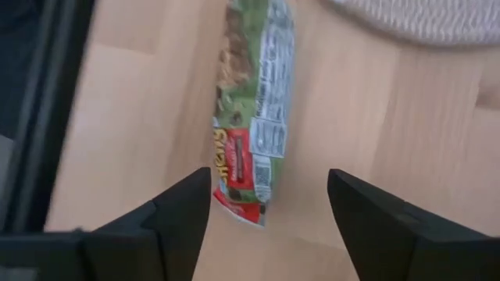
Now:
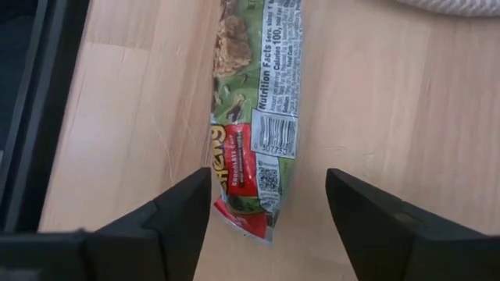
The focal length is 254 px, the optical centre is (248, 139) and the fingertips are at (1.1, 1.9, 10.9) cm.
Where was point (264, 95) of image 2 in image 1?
[260, 104]
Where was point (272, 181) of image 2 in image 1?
[265, 177]
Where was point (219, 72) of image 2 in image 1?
[222, 83]
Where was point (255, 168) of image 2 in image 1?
[252, 166]
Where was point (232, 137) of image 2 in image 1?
[233, 140]
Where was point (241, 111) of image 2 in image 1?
[240, 117]
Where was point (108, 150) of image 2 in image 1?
[116, 143]
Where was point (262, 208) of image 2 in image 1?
[257, 199]
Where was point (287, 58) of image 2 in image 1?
[280, 73]
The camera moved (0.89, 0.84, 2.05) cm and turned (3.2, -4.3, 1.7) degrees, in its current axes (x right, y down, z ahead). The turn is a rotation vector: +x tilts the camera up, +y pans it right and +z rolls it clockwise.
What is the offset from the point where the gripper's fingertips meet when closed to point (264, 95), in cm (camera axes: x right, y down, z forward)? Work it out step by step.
In image 1: (260, 104)
Lens distortion: small
Without the rotation = (260, 104) rotated by (-3.2, 4.3, -1.7) degrees = (278, 118)
Shift in y = 118 - 95 = 23 px
Pixels from centre = 118 - 139 = -21 px
Depth = (focal length * move down - pixels from centre * move ahead) / shift = (254 * 0.84 - (-21) * 2.05) / 23 = (213.36 - (-43.05)) / 23 = 256.41 / 23 = 11.1 cm
Right of the camera = (x - centre x) * depth / focal length = (264 - 248) * 11.1 / 254 = 0.7 cm
Down from the camera = (y - centre y) * depth / focal length = (95 - 139) * 11.1 / 254 = -1.9 cm
Offset = (right, down, depth) - fingertips = (0.7, -1.9, 11.1) - (1.1, 1.9, 10.9) = (-0.4, -3.8, 0.2) cm
Is that point where the fingertips would close? no
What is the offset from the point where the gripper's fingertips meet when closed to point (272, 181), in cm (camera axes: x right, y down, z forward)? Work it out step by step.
In image 1: (265, 177)
Lens distortion: small
Without the rotation = (265, 177) rotated by (-3.2, 4.3, -1.7) degrees = (286, 191)
Shift in x = 286 - 272 = 14 px
Pixels from centre = 286 - 248 = 38 px
Depth = (focal length * move right - pixels from centre * move ahead) / shift = (254 * 0.89 - 38 * 2.05) / 14 = (226.06 - 77.9) / 14 = 148.16 / 14 = 10.6 cm
Right of the camera = (x - centre x) * depth / focal length = (272 - 248) * 10.6 / 254 = 1.0 cm
Down from the camera = (y - centre y) * depth / focal length = (181 - 139) * 10.6 / 254 = 1.8 cm
Offset = (right, down, depth) - fingertips = (1.0, 1.8, 10.6) - (1.1, 1.9, 10.9) = (-0.1, -0.1, -0.3) cm
Is that point where the fingertips would close? yes
